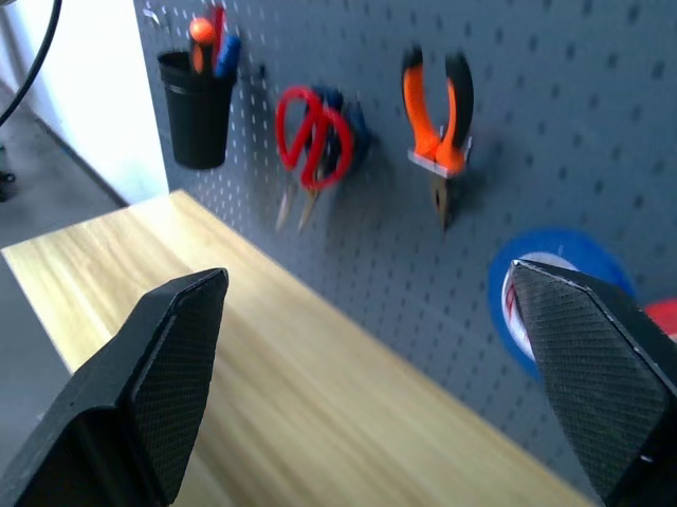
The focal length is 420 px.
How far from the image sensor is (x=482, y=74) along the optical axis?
0.281 m

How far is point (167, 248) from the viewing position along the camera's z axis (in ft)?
2.100

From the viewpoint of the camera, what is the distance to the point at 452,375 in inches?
17.62

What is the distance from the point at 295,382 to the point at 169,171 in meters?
0.530

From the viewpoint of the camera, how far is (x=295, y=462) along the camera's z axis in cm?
39.4

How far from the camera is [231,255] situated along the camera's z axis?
0.636 m

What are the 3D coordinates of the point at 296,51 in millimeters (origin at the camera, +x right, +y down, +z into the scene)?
(-35, -193, 403)

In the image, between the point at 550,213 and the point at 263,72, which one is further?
the point at 263,72

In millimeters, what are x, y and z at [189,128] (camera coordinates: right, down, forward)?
(-161, -137, 467)

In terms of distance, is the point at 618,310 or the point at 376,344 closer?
the point at 618,310

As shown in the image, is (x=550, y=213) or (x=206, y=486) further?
(x=206, y=486)

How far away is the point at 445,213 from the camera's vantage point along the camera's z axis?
0.346m

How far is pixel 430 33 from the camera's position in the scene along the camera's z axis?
0.297 meters

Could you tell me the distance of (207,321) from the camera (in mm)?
90

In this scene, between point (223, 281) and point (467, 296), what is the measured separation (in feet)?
1.055

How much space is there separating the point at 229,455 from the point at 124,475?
37.5 centimetres

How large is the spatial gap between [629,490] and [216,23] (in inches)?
19.68
